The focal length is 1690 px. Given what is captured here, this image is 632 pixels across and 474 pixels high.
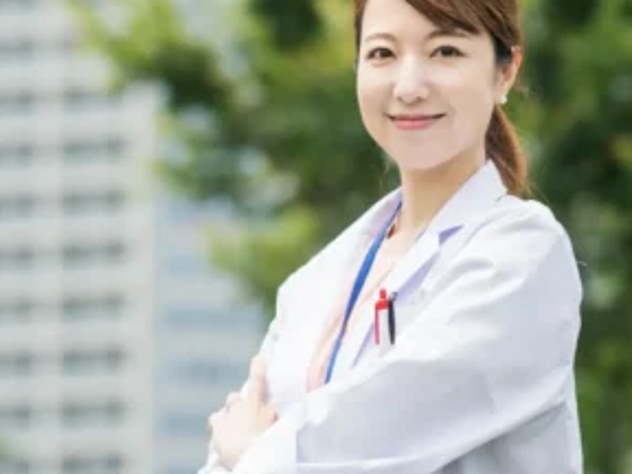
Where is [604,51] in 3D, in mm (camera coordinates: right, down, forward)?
(1792, -1152, 10441)

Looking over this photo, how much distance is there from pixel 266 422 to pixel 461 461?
0.94ft

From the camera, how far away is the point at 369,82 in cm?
215

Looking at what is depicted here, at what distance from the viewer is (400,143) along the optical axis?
2.16 m

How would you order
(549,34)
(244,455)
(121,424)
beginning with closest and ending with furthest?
(244,455), (549,34), (121,424)

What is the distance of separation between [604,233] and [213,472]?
9.53 metres

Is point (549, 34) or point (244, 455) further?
point (549, 34)

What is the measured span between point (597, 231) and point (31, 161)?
206 ft

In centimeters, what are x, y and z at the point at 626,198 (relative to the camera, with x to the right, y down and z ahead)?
(206, -25, 1113)

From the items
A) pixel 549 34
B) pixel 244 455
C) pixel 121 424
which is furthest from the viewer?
pixel 121 424

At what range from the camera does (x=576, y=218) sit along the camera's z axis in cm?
1129

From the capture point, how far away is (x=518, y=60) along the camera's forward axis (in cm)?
224

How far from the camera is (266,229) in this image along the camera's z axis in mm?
12879

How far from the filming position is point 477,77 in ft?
6.97

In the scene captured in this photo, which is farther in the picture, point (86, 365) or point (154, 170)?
point (86, 365)

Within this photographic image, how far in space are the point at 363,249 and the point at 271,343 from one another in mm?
182

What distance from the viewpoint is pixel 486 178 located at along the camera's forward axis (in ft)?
7.27

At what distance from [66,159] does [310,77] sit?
62290 mm

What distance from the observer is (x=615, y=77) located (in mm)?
10610

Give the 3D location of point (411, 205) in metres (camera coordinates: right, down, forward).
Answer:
(0.13, -0.04, 2.27)

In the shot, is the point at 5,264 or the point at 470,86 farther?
the point at 5,264

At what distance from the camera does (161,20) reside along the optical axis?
12.0 m

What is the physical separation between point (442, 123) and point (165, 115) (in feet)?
34.0
